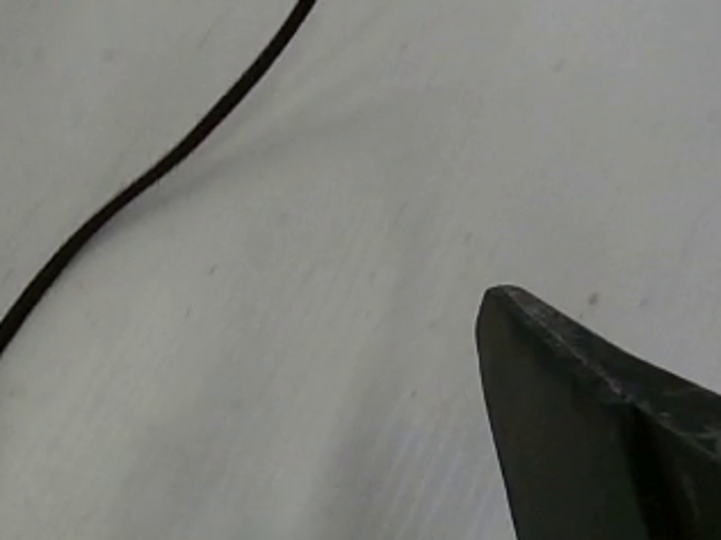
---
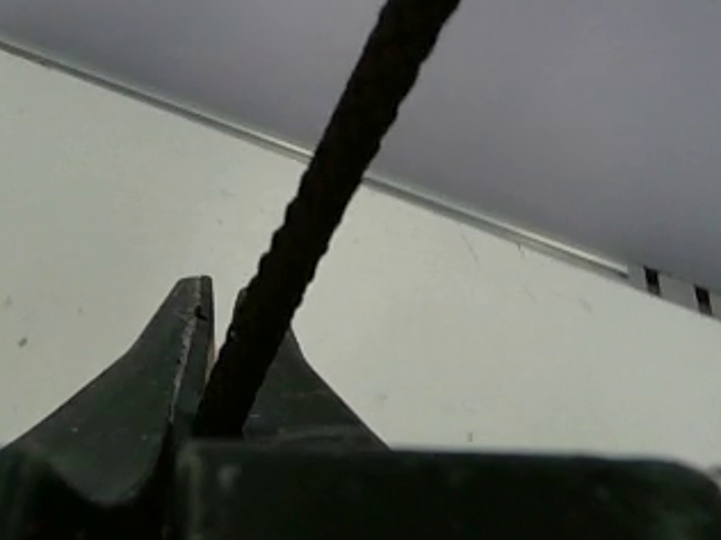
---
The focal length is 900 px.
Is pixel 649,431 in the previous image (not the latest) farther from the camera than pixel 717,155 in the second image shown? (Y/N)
N

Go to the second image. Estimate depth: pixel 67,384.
31.4 centimeters

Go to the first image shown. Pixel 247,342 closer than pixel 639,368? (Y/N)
N

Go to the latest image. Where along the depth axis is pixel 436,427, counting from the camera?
35.8 centimeters

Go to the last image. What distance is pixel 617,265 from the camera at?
53.6 centimeters

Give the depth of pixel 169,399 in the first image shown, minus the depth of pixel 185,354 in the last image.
12.3 centimeters

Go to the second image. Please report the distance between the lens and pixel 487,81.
51.1 centimeters

